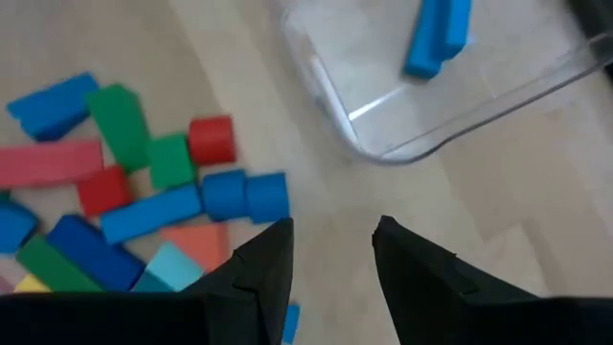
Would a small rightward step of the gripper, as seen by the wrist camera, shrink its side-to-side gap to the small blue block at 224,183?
no
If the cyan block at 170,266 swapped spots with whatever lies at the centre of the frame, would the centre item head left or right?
left
